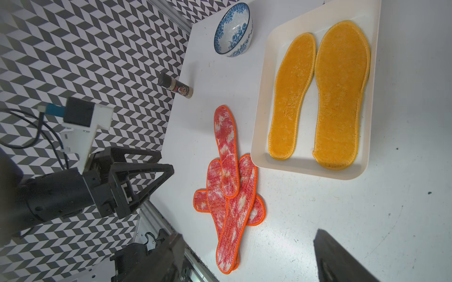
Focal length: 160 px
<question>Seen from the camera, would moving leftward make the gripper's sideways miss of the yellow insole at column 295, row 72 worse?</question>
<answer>Yes</answer>
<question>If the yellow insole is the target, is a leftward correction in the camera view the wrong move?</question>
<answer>Yes</answer>
